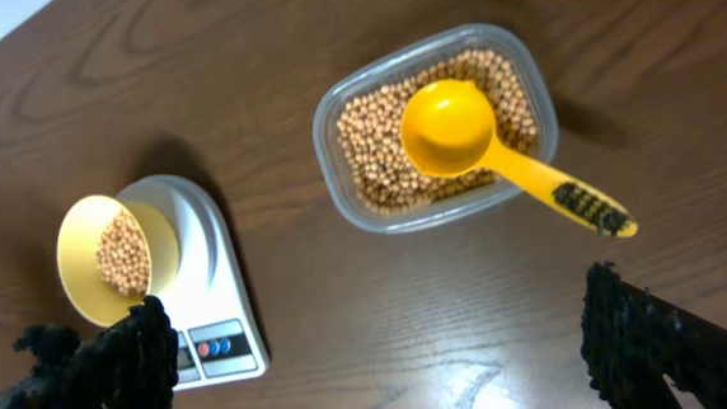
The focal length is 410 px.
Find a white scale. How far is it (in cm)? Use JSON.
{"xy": [205, 300], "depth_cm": 40.5}
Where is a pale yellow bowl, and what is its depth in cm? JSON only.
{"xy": [103, 306], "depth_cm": 38.7}
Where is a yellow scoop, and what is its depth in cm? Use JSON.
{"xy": [453, 146], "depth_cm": 29.2}
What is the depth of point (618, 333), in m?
0.08
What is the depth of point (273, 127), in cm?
40.0
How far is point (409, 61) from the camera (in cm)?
28.9
